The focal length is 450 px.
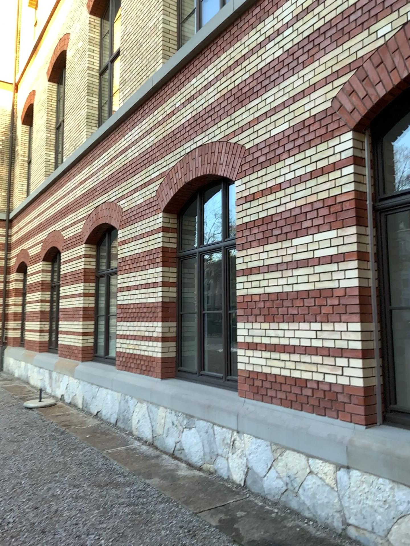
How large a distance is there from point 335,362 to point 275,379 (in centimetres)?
72

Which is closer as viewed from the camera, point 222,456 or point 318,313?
point 318,313

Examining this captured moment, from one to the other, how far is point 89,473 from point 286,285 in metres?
2.84

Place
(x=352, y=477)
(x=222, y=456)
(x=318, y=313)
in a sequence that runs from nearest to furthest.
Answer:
(x=352, y=477) → (x=318, y=313) → (x=222, y=456)

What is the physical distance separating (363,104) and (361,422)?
2507 millimetres

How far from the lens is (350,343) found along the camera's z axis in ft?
12.0

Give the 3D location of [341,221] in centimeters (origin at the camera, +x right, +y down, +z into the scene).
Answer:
(114, -38, 375)

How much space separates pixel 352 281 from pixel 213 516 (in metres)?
2.27

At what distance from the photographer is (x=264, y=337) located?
14.5 ft

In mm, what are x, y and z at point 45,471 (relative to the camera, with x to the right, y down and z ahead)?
(-1673, 2149, 4754)

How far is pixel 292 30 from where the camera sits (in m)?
4.37

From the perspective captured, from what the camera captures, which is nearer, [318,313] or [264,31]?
[318,313]

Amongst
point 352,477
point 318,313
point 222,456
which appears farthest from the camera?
point 222,456

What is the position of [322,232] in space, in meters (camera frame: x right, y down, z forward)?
(1.02, -0.30, 3.89)

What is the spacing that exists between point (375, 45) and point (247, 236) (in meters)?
2.07

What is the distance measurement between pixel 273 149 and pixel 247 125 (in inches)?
21.3

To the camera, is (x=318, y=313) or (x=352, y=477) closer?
(x=352, y=477)

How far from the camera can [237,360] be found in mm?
4773

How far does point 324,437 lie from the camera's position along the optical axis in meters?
3.62

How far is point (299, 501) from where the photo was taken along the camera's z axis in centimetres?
380

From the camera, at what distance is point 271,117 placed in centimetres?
453

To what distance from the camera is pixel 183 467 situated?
490cm

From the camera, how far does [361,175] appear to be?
3764 millimetres
